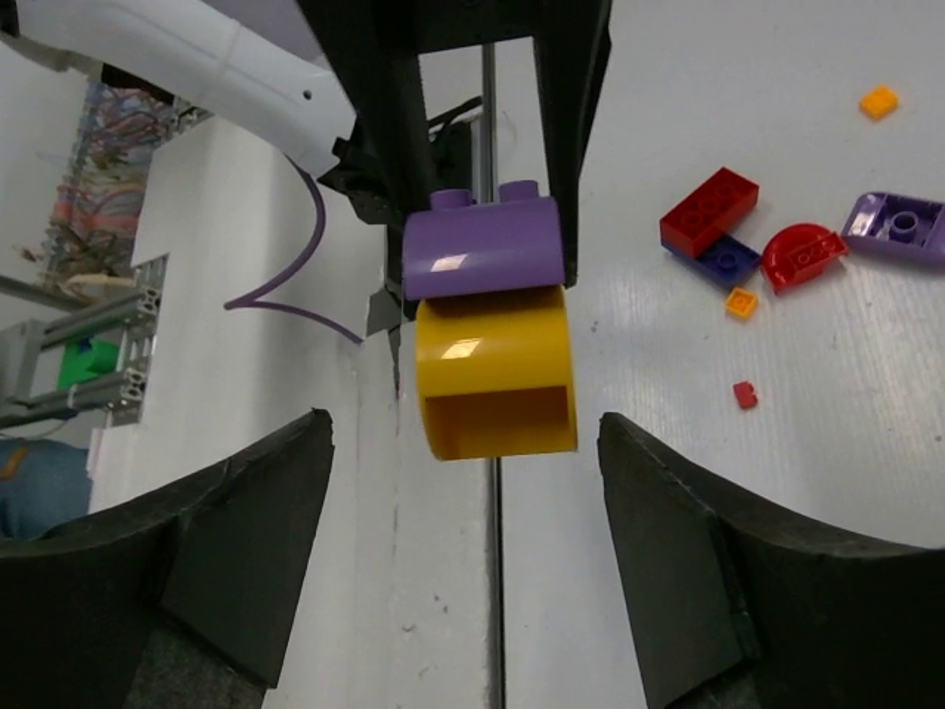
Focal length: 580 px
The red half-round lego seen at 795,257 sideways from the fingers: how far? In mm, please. Probably 207 mm to the right.
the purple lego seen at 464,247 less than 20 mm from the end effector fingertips no
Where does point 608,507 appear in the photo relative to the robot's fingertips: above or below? Point 608,507 appears below the robot's fingertips in the photo.
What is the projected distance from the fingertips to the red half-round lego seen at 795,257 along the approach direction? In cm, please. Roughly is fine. About 21 cm.
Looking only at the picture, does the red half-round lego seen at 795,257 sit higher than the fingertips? Yes.
